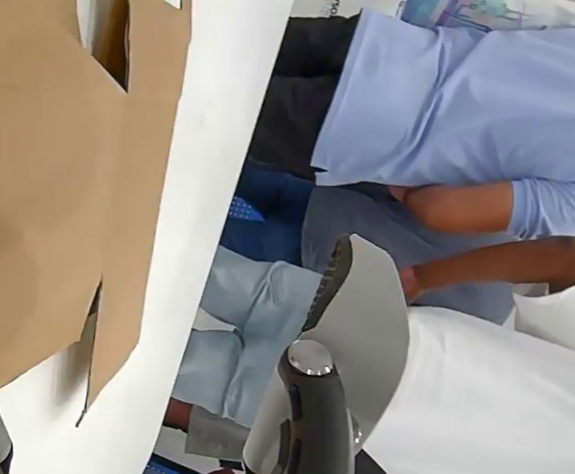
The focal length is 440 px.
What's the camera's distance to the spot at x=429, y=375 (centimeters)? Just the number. 91.2
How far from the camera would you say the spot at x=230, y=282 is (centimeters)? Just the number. 99.4
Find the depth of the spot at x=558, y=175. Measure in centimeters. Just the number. 103.3
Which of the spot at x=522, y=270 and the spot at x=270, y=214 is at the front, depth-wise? spot at x=522, y=270
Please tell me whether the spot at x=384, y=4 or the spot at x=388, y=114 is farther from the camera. spot at x=384, y=4
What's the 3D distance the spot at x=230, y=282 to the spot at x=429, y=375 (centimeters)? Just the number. 43.5
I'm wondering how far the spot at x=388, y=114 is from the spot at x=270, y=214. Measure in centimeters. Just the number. 73.2
